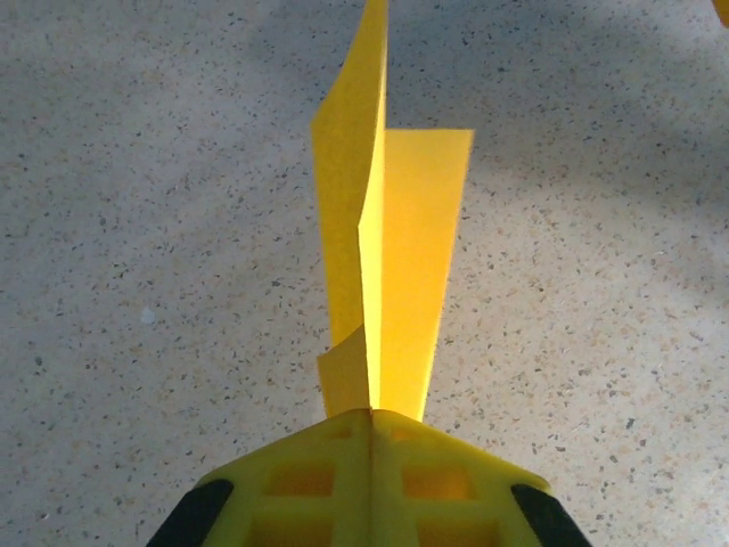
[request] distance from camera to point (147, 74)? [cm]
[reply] 30.1
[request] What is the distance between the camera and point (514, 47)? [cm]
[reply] 27.8
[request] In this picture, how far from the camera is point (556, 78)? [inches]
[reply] 10.5
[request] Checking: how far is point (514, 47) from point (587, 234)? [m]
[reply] 0.132
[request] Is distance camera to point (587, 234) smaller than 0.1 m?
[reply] no
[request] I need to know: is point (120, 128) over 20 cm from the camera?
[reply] yes
